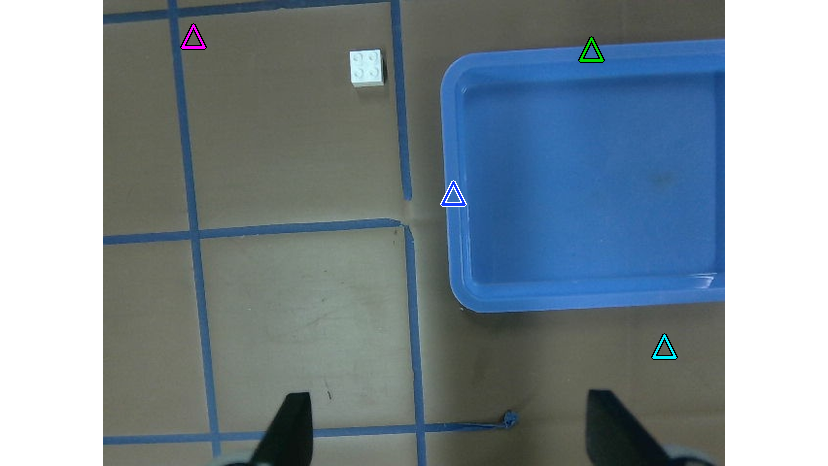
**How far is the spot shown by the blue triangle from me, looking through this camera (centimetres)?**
Somewhere near 46.6cm.

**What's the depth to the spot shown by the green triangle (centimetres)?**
44.6cm or so.

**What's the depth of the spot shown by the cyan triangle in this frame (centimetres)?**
I'd say 50.6cm.

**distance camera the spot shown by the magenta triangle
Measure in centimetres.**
It's roughly 49.7cm from the lens.

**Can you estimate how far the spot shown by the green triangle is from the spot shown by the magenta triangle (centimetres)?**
Somewhere around 42.5cm.

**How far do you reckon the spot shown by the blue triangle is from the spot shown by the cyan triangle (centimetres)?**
29.7cm

